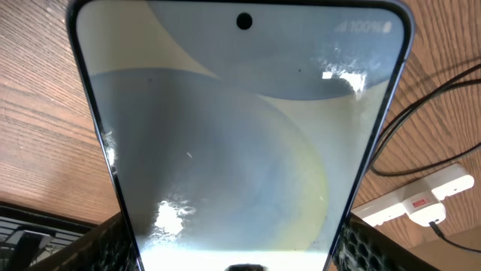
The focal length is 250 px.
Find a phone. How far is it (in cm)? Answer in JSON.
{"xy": [239, 87], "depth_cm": 6.0}
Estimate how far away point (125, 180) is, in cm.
7.2
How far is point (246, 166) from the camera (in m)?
0.071
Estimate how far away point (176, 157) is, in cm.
6.9
